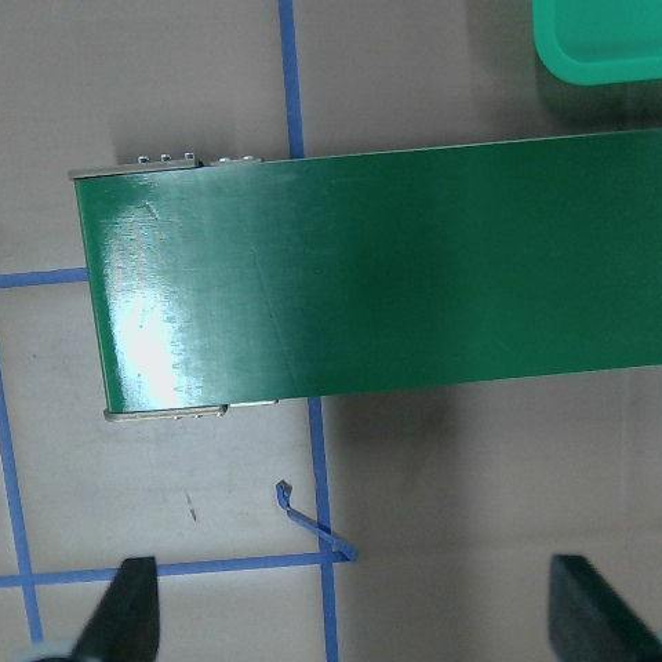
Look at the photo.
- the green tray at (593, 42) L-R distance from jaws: Right: 18.9 cm.
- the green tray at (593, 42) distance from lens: 44.8 cm.
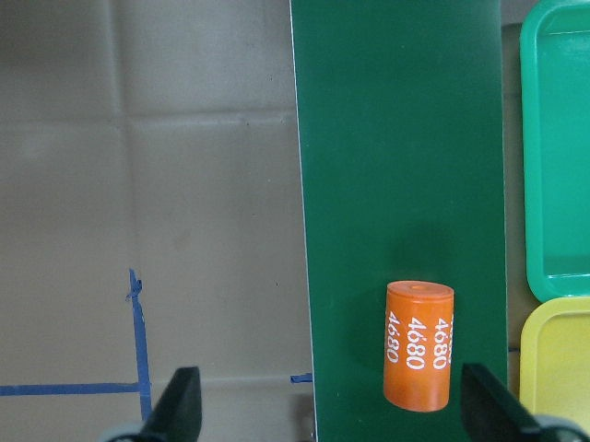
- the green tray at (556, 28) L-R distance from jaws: Right: 20.9 cm.
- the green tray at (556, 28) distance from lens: 36.1 cm.
